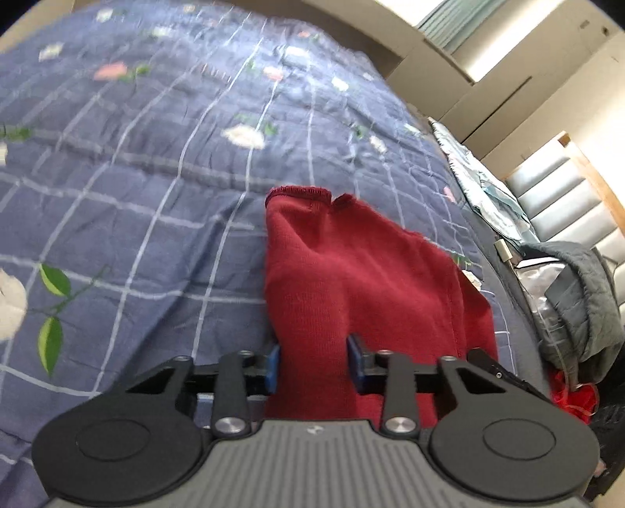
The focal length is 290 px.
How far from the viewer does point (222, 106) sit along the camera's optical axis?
31.2 cm

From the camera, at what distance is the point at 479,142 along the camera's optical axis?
1.710 m

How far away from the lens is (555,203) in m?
1.096

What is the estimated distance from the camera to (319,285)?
0.159 m

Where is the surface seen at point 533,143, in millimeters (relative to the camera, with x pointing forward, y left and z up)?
(1429, -1501, 880)

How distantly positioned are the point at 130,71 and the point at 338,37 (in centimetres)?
144.3

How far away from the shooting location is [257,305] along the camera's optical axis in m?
0.200

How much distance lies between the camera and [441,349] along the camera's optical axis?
0.198 meters

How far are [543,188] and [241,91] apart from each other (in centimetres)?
158.6

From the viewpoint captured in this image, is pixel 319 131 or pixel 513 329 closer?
pixel 319 131

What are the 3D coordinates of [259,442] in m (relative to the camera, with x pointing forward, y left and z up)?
(0.054, 0.012, -0.037)

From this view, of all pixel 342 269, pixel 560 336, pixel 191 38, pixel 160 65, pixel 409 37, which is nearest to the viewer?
pixel 342 269

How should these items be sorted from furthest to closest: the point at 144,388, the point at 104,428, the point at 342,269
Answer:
the point at 342,269, the point at 144,388, the point at 104,428

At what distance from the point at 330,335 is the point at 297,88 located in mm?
465

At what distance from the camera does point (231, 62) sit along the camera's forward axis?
1.322 feet

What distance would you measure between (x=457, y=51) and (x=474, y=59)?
20.5 centimetres

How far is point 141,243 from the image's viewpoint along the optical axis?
17.6 cm

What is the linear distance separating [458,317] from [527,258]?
73.6 cm

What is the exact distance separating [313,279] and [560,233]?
1.535m

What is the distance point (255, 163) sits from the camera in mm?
278

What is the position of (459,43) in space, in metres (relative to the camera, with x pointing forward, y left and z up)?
(1.415, -1.046, 1.651)

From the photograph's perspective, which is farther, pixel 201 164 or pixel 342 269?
pixel 201 164

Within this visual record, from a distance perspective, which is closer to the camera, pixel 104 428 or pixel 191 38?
pixel 104 428
